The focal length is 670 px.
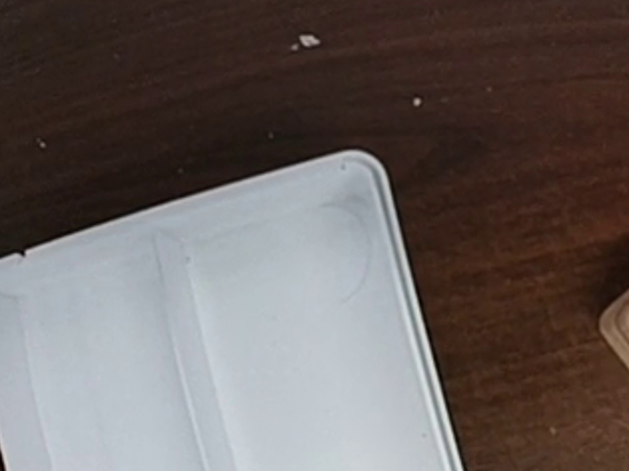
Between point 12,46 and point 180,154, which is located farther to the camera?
point 12,46

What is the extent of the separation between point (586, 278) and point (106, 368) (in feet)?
0.64

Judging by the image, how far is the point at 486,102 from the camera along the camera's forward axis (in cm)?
26.9

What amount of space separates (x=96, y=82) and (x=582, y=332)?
0.775 ft

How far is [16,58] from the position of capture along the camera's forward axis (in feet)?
1.00

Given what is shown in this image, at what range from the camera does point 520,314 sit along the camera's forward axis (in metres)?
0.25

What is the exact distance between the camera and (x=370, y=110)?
0.27 metres

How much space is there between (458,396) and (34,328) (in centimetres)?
17.7

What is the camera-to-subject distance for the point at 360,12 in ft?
0.94

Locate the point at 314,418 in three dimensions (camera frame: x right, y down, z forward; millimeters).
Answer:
(-1, 68, 248)

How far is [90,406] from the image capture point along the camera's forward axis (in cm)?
26.0

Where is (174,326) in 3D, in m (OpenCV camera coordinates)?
(-0.056, 0.035, 0.262)

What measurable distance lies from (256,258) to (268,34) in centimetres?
10.0

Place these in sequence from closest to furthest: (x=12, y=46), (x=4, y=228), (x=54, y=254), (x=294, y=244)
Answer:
(x=54, y=254)
(x=294, y=244)
(x=4, y=228)
(x=12, y=46)

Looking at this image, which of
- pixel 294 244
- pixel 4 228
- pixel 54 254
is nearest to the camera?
pixel 54 254

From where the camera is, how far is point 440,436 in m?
0.21

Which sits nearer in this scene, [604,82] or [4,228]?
[604,82]

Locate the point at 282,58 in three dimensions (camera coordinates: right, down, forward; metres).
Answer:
(-0.015, -0.076, 0.285)

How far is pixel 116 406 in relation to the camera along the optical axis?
25.9 cm

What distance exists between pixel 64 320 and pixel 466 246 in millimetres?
167

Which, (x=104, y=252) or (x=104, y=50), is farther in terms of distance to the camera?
(x=104, y=50)

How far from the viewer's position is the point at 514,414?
9.50 inches

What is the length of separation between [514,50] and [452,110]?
40mm
